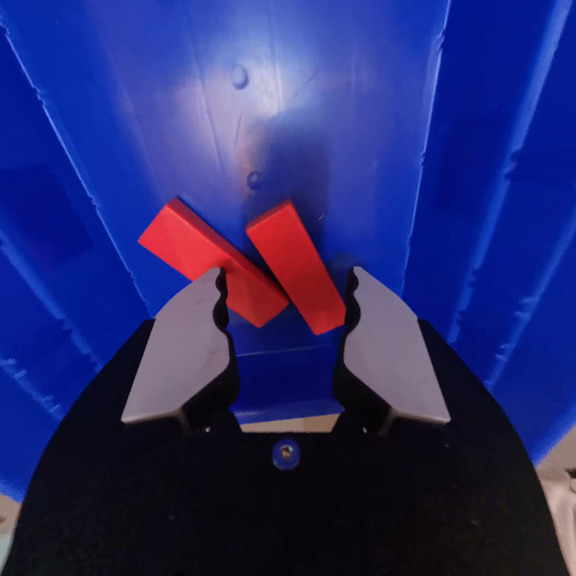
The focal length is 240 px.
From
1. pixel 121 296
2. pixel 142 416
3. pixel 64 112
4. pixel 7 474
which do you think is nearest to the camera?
pixel 142 416

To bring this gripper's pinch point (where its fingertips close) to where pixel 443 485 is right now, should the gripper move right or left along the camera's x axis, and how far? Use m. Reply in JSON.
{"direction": "right", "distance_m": 0.029}

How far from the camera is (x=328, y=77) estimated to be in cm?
11.2

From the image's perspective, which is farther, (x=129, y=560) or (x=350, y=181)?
(x=350, y=181)

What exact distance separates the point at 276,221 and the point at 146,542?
12.0 centimetres

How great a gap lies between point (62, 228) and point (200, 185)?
69mm

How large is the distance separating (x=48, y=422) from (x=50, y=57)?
15.9cm

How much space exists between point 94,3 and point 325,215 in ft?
0.432

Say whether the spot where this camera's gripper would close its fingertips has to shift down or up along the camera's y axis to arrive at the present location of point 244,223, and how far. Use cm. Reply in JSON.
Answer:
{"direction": "up", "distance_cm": 2.8}

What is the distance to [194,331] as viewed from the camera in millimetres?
83

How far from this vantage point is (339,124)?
4.79 inches

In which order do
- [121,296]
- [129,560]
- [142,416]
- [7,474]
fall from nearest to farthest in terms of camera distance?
[129,560] < [142,416] < [7,474] < [121,296]

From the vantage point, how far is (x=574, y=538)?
35.6 centimetres

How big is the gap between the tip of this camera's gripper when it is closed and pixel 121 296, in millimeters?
104

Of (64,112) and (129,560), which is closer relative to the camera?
(129,560)

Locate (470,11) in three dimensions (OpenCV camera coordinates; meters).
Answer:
(0.070, -0.106, 0.093)

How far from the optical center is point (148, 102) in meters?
0.113

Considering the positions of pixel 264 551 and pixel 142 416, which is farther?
pixel 142 416

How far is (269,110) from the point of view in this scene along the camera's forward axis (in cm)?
11.7

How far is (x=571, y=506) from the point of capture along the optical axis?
1.251ft

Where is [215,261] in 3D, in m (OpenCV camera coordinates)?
(-0.042, -0.015, 0.140)

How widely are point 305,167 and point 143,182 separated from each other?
0.088 m

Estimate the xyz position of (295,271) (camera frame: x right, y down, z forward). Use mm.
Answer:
(5, -10, 147)

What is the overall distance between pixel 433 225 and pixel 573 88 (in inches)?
2.67

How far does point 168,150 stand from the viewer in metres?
0.124

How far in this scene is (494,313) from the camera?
10.4cm

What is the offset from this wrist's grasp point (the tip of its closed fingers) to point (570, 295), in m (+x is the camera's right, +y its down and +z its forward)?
(0.091, 0.013, -0.066)
